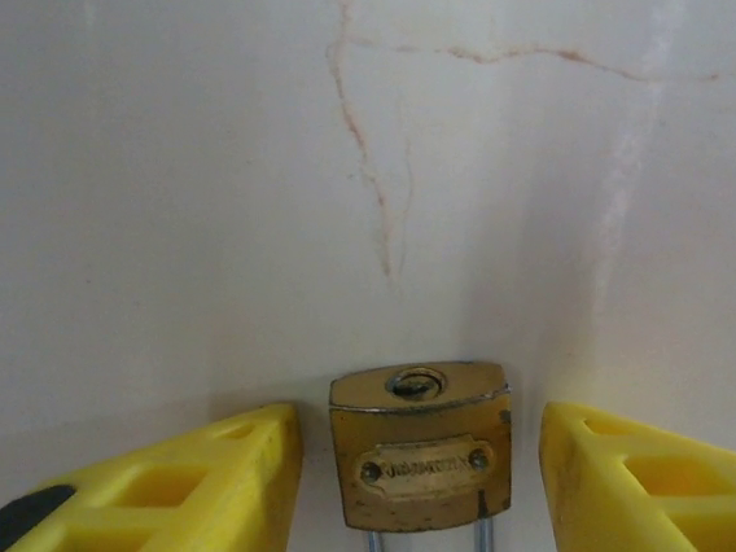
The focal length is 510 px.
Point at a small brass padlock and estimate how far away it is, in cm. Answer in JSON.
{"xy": [420, 461], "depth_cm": 8.1}
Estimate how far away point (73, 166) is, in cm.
7.6
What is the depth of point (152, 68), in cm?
7.2
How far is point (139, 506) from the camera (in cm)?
6.6
